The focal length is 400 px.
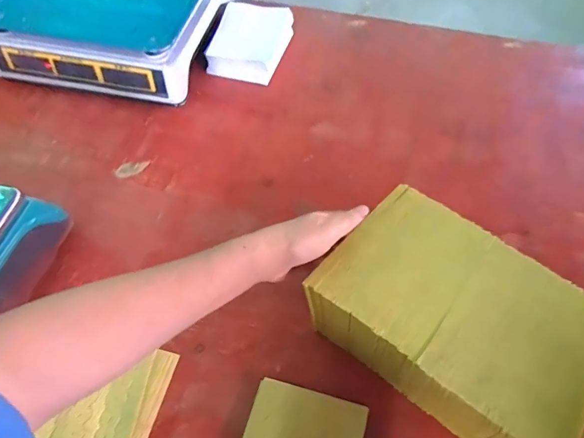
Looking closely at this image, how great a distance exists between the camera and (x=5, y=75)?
69.7 centimetres

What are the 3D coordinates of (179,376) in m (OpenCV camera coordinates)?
(-0.125, 0.179, 0.448)

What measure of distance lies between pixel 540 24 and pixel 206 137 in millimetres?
2341

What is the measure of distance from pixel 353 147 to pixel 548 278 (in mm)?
354

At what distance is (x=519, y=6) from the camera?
7.371 ft

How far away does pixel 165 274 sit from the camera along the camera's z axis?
1.083ft

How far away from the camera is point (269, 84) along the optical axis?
0.701 m

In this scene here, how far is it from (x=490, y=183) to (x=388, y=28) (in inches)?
14.88

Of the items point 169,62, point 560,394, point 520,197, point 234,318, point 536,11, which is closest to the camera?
point 560,394

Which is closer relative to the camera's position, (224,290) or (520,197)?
(224,290)

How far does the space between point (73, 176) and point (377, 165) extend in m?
0.449

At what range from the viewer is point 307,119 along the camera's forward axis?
65.3cm

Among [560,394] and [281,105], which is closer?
[560,394]

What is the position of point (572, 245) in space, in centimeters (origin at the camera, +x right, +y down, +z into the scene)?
(38.8, 3.6, 50.9)

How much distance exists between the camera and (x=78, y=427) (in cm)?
40.6

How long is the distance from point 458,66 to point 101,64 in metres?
0.580

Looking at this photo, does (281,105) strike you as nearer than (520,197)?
No

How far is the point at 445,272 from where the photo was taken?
0.370 meters

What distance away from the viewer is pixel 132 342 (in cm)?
32.0

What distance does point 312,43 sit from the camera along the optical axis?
0.740 metres

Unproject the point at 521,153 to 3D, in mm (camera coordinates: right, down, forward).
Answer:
(348, -99, 574)

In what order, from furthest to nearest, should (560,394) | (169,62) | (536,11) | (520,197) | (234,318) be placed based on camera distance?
(536,11), (169,62), (520,197), (234,318), (560,394)

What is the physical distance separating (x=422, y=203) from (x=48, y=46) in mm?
612
